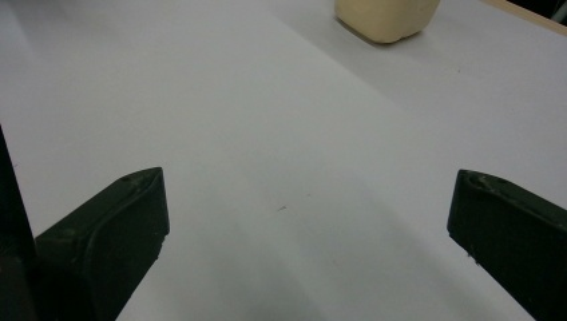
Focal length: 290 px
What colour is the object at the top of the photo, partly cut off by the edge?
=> Pale yellow or cream
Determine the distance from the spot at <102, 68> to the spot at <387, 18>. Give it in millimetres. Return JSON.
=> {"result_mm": 251}
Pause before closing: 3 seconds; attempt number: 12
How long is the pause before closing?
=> 3 seconds
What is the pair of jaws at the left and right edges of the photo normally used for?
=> They are used to grip and hold objects.
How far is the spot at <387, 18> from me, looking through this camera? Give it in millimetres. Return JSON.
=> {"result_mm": 258}
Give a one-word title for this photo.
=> Gripper
